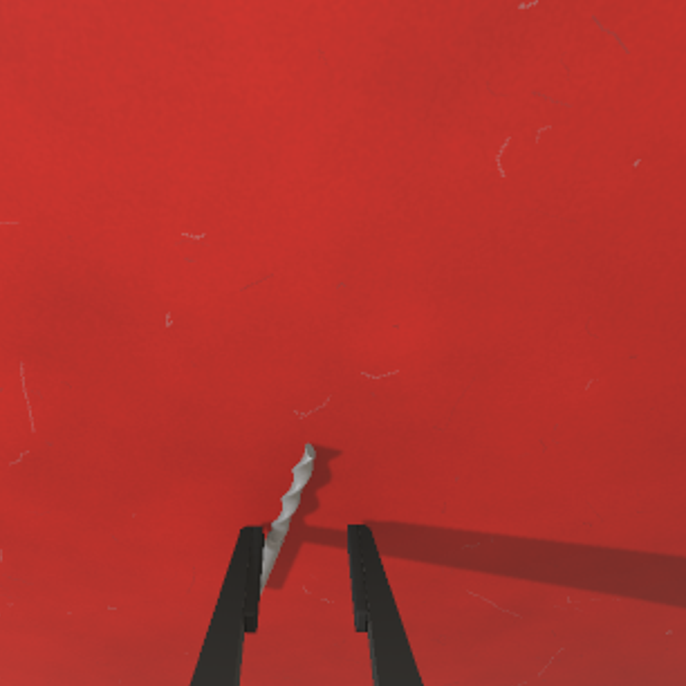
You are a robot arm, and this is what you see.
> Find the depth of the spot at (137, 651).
It's 17.9 cm away.
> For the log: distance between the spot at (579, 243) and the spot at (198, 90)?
That's roughly 6.1 cm.
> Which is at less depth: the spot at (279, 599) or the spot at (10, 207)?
The spot at (10, 207) sits closer.
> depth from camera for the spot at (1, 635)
Depth: 17.1 cm.
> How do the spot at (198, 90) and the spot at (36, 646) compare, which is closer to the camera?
I'd say the spot at (198, 90).
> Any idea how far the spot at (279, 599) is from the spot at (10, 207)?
Close to 11.9 cm.
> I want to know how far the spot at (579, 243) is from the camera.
Roughly 10.0 cm.
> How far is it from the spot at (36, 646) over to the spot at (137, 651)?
Looks like 2.9 cm.
